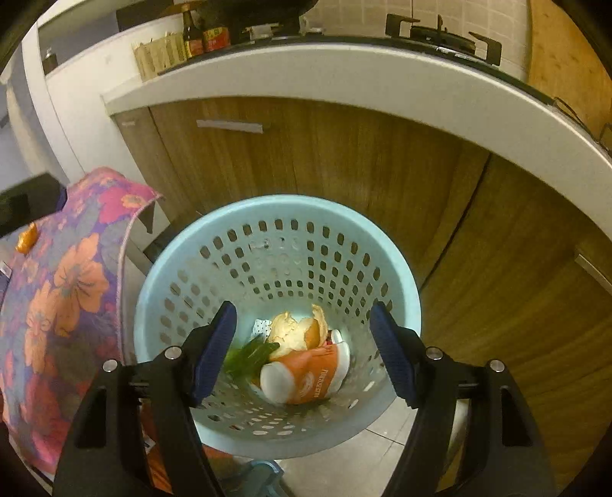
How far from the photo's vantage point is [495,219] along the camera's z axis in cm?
16.7

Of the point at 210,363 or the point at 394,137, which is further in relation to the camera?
the point at 394,137

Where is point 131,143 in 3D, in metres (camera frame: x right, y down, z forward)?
(-0.608, -0.365, 0.595)

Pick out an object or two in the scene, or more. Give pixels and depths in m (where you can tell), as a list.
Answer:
- orange paper cup (306, 376): 0.281 m
- flowered cloth (64, 290)
- leafy green vegetable (249, 353): 0.323 m
- pale blue perforated basket (152, 290): 0.209 m

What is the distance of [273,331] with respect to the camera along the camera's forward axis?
1.251 feet

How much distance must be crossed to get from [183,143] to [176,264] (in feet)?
0.953

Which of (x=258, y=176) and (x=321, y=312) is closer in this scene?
(x=258, y=176)

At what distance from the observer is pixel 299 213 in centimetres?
28.5

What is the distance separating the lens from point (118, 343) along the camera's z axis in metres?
0.155

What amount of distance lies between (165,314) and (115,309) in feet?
0.209

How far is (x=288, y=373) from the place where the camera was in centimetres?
27.4

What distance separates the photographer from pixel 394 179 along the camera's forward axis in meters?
0.214

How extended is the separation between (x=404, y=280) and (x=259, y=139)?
0.786 feet

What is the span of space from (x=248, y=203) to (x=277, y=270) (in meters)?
0.124

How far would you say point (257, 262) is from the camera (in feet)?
1.124

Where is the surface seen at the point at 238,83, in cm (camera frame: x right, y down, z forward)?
(-7.2, -18.0, 20.3)

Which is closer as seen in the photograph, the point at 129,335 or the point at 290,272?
the point at 129,335

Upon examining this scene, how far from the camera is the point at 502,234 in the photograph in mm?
170
